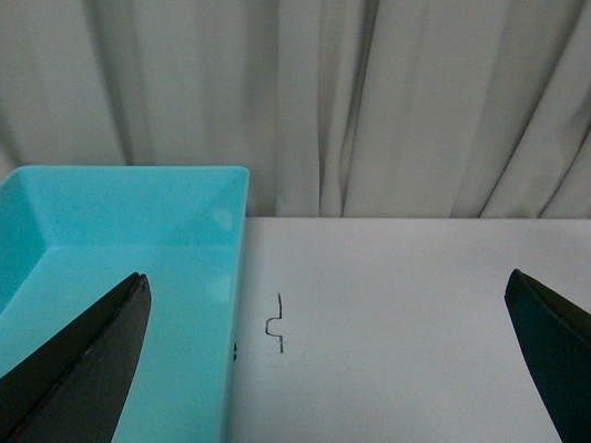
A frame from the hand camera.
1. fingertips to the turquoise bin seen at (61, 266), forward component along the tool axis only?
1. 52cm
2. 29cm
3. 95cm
2
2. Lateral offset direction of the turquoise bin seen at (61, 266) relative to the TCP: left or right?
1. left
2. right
1
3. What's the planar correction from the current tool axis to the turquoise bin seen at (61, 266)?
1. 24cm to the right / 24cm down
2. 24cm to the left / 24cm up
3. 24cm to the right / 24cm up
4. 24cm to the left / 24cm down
4
